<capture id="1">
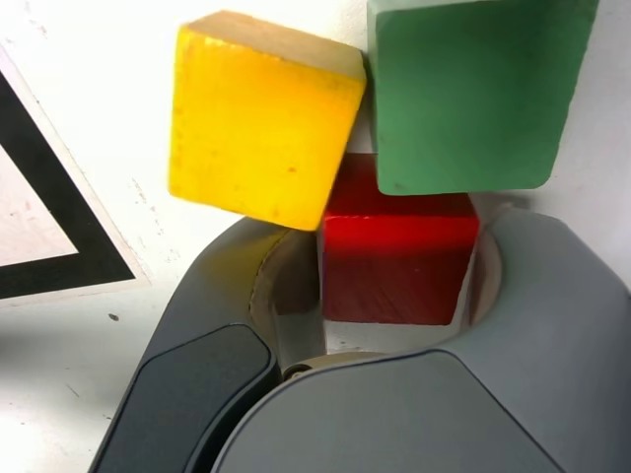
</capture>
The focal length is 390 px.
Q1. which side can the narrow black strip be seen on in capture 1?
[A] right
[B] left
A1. B

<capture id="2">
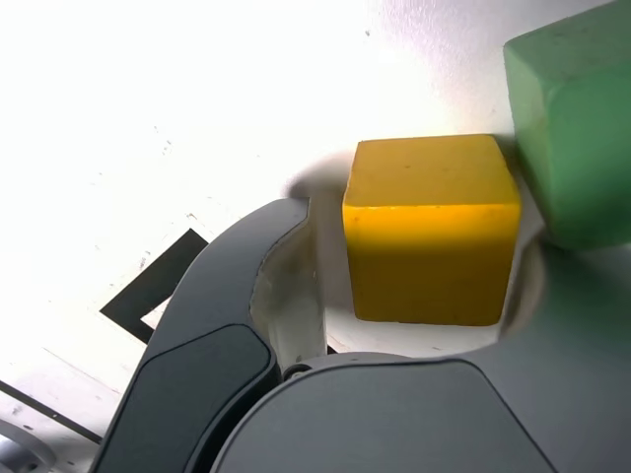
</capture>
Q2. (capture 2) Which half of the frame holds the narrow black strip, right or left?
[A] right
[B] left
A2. B

